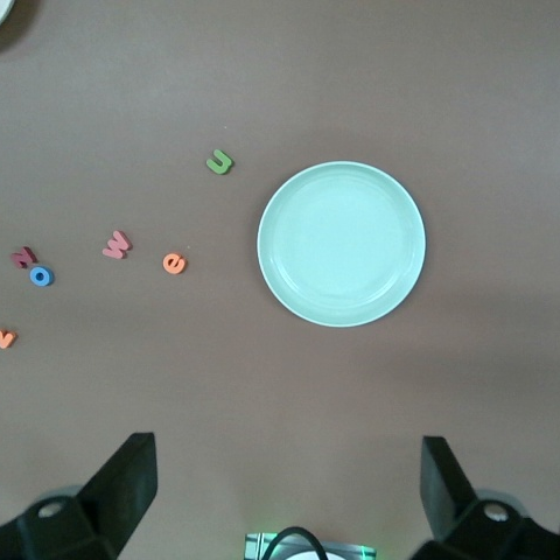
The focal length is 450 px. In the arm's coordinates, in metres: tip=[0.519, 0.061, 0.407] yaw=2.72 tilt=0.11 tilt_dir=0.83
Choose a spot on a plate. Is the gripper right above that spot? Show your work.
Plate: pixel (341, 238)
Going straight down, the gripper lands at: (322, 257)
Gap right in the image ≈ 0.023 m
Gap up in the image ≈ 0.024 m
Image right, in the arm's axes = (cos(yaw), sin(yaw)) = (cos(2.72), sin(2.72)) = (-0.912, 0.409)
Image up, in the arm's axes = (-sin(yaw), cos(yaw)) = (-0.409, -0.912)
Move = gap right × image right + gap up × image up = 0.023 × (-0.912, 0.409) + 0.024 × (-0.409, -0.912) = (-0.031, -0.012) m
New position = tip + move = (0.519, 0.061) + (-0.031, -0.012) = (0.488, 0.049) m
Distance to move = √((-0.031)² + (-0.012)²) = 0.033 m
Lined up (within 0.02 m)? 0.033 ≥ 0.02, so no
